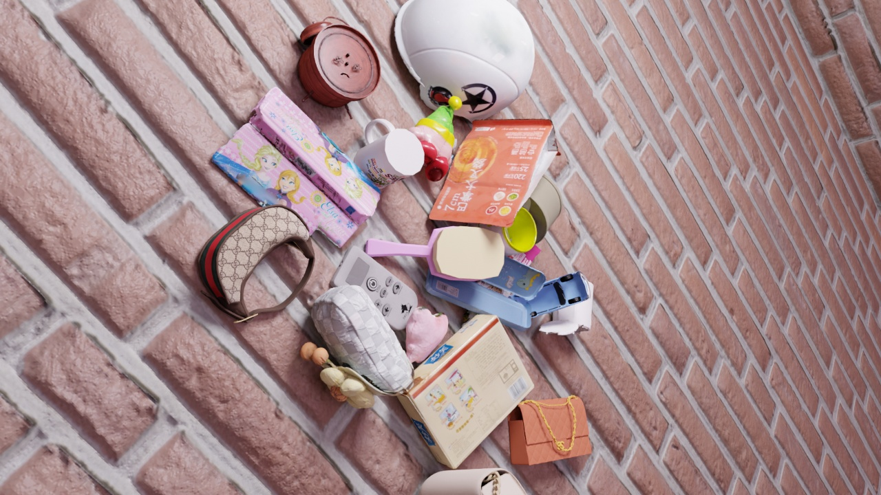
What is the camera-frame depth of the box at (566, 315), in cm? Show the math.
Edges: (589, 281), (545, 333)
Actual span across the view ≈ 13.1 cm
Apparent span = sqrt((589 - 545)^2 + (333 - 281)^2) = 68 px
Focal length ≈ 630 px
Depth = focal length * actual span / apparent span = 630 * 13.1 / 68 = 121.4 cm
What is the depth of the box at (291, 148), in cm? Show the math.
Edges: (242, 125), (357, 229)
Actual span across the view ≈ 22.7 cm
Apparent span = sqrt((357 - 242)^2 + (229 - 125)^2) = 155 px
Depth = focal length * actual span / apparent span = 630 * 22.7 / 155 = 92.3 cm
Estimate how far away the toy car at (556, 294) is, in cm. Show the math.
Edges: (523, 306), (589, 283)
Actual span across the view ≈ 12.8 cm
Apparent span = sqrt((589 - 523)^2 + (306 - 283)^2) = 70 px
Depth = focal length * actual span / apparent span = 630 * 12.8 / 70 = 115.2 cm
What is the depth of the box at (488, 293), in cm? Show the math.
Edges: (426, 276), (531, 317)
Actual span across the view ≈ 19.5 cm
Apparent span = sqrt((531 - 426)^2 + (317 - 276)^2) = 113 px
Depth = focal length * actual span / apparent span = 630 * 19.5 / 113 = 108.7 cm
